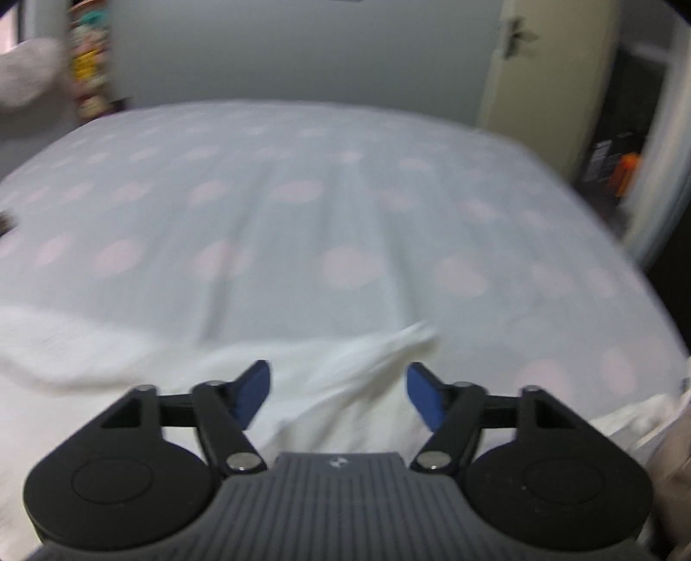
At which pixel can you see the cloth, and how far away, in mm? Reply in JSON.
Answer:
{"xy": [416, 335], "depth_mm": 299}

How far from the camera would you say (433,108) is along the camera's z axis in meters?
1.402

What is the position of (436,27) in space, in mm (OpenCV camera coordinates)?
(472, -1211, 1118)

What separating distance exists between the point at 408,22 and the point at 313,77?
0.571 metres

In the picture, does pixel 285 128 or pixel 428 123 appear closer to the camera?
pixel 285 128

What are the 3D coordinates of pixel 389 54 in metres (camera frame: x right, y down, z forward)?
(0.248, -1.097, 1.257)

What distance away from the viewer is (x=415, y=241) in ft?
1.389

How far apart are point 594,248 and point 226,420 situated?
0.700m

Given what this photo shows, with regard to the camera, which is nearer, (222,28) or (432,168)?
(432,168)

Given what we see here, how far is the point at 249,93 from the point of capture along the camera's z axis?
1.463 meters

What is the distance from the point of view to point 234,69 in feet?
4.518

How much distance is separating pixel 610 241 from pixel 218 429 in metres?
0.817

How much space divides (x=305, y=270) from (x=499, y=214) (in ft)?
1.241

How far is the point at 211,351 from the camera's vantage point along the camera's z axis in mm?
265

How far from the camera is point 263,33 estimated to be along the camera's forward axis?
1.241 m

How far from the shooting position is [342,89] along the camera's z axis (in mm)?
1409

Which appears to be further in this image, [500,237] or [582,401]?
[500,237]

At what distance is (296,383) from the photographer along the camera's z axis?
0.251 metres
